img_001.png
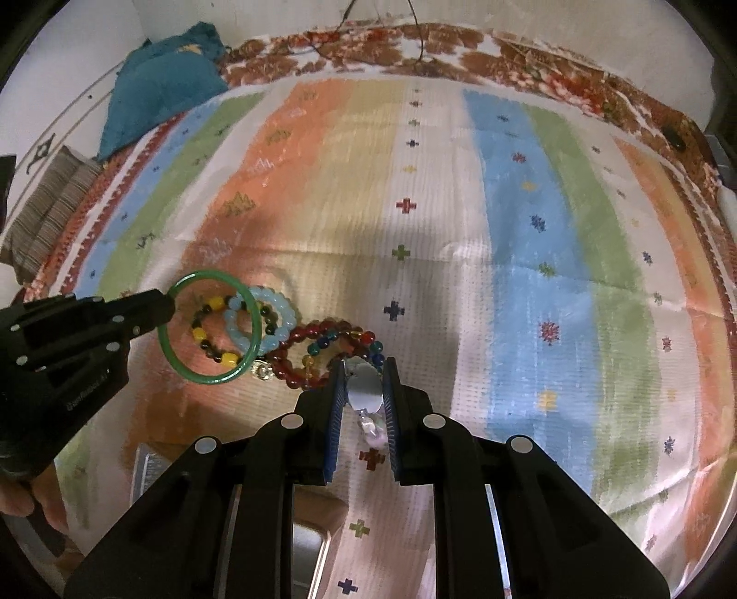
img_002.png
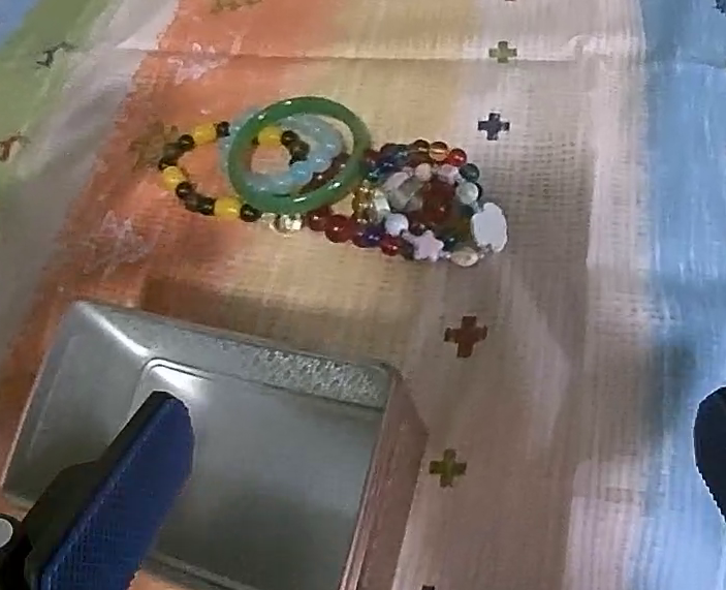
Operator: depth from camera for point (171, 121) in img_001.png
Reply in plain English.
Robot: I'd say 0.455 meters.
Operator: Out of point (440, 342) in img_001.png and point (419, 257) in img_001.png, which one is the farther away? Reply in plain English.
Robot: That's point (419, 257) in img_001.png.
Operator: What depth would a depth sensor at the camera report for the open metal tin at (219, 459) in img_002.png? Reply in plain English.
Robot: It's 0.270 meters away.
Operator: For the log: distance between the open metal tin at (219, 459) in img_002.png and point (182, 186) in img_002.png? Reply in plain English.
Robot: It comes to 0.147 meters.
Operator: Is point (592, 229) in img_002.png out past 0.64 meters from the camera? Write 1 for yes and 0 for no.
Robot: 0
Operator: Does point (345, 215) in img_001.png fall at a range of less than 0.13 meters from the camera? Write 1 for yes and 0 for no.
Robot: 0
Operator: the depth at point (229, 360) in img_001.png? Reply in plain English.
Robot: It's about 0.214 meters away.
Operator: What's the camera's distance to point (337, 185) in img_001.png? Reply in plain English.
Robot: The depth is 0.295 meters.
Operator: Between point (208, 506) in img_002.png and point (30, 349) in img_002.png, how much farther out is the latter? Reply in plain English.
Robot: The gap is 0.043 meters.
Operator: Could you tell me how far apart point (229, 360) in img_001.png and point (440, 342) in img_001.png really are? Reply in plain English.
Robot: Just about 0.173 meters.
